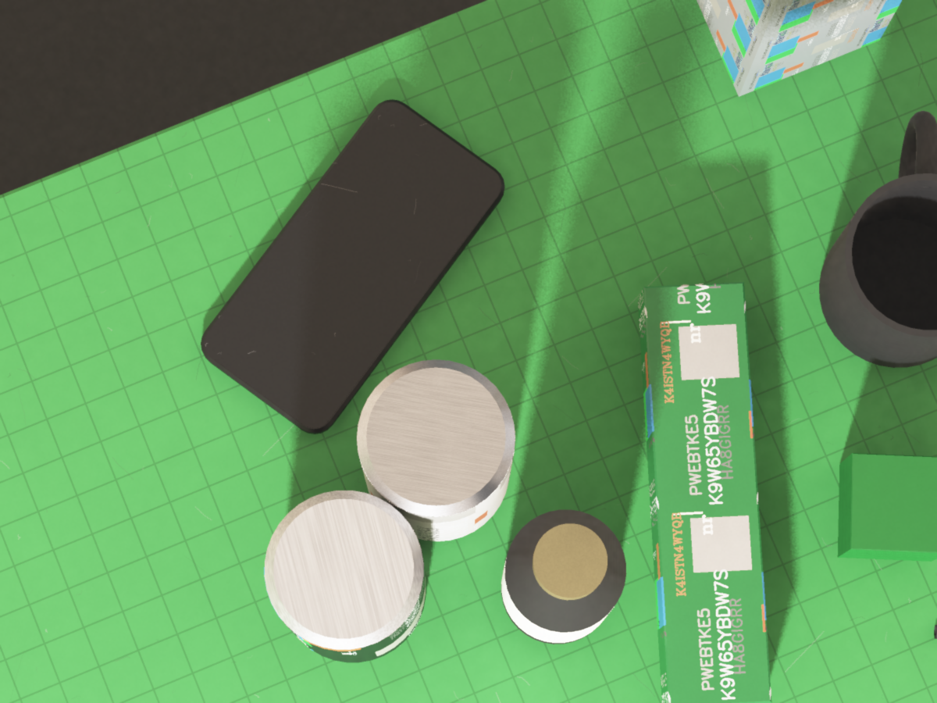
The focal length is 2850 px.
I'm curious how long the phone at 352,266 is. 15.0 cm.
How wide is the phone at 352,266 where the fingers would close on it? 7.3 cm.
